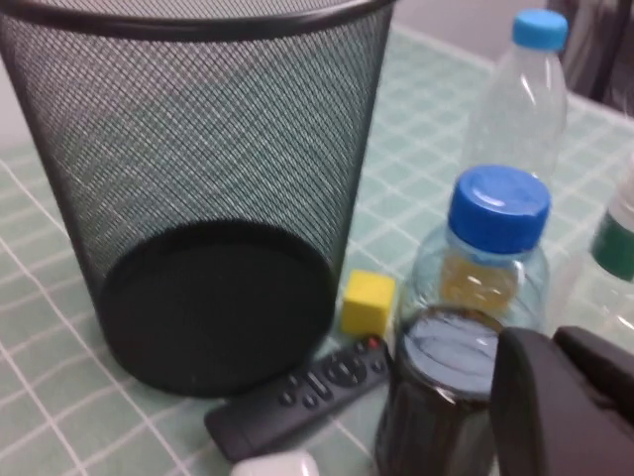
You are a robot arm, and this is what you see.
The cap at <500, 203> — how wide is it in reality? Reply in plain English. About 0.038 m, judging by the image.
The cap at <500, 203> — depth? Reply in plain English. 0.243 m.
